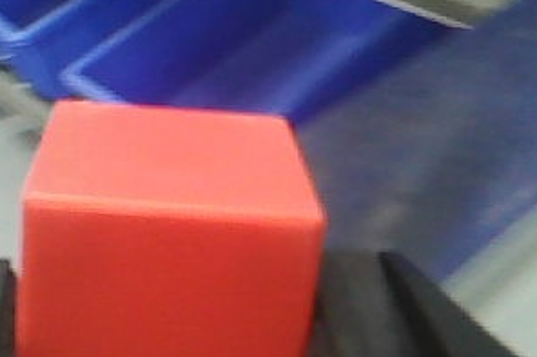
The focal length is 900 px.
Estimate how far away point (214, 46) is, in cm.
157.8
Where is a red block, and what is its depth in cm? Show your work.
Position in the image: (175, 221)
Endpoints: (22, 273), (315, 295)
Span in pixels = sqrt((315 - 22)^2 + (295 - 273)^2) = 294 px
Actual span ≈ 3.5 cm
Depth = focal length * actual span / span in pixels = 900 * 3.5 / 294 = 10.7 cm
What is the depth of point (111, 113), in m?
0.13
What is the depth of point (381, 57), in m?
1.30
